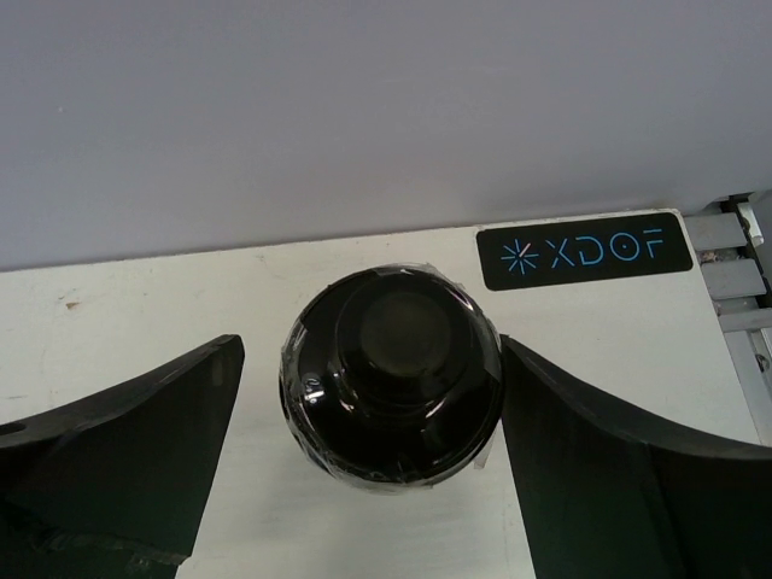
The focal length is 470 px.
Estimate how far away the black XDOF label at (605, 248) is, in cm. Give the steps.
Actual size: about 11.3 cm
Edge pixels: (481, 261), (685, 240)
Apparent size = sqrt((685 - 481)^2 + (261 - 240)^2) = 205 px
Depth = focal length * actual size / apparent size = 470 * 11.3 / 205 = 25.9 cm
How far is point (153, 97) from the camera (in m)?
0.153
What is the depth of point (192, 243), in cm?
24.2
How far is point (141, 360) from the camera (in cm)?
22.6
